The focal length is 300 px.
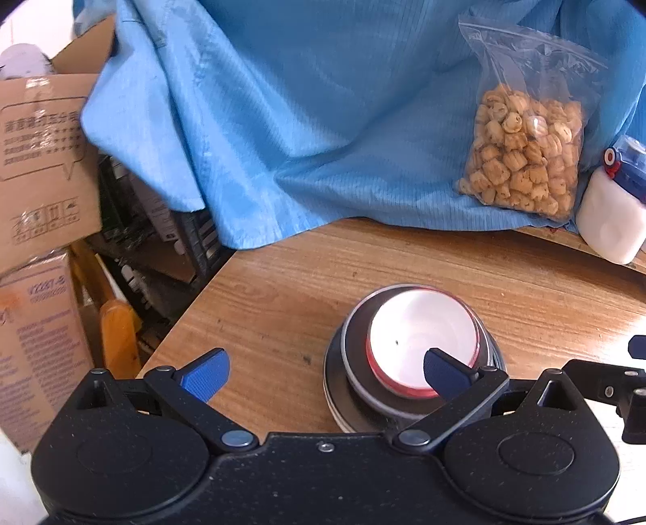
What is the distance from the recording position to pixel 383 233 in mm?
429

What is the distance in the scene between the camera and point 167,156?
26.0cm

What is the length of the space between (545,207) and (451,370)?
1.055 ft

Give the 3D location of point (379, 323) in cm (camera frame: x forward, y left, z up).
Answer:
(23.6, -4.2, -3.6)

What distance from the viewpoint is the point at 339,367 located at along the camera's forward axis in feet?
0.81

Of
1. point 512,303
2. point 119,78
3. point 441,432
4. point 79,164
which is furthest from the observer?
point 512,303

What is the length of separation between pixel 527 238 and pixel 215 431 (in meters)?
0.51

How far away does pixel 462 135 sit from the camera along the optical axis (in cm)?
36.4

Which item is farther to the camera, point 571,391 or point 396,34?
point 396,34

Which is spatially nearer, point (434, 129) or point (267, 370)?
point (267, 370)

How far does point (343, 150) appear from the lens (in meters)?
0.41

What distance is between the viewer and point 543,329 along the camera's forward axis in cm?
29.0

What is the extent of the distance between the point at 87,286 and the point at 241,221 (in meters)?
0.41

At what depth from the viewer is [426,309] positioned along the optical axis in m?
0.24

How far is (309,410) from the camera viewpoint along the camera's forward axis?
25.4cm

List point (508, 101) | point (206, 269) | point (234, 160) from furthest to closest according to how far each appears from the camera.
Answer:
1. point (206, 269)
2. point (234, 160)
3. point (508, 101)

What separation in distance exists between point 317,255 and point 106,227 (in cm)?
48.5

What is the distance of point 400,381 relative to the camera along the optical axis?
0.20m

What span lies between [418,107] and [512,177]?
0.17 meters

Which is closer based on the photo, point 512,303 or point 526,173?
point 526,173

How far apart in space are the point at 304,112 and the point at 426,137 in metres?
0.18

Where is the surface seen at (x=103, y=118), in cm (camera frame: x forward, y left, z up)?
(19.3, 20.8, 14.8)

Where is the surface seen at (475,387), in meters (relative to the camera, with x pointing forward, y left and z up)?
(0.081, -0.046, -0.034)
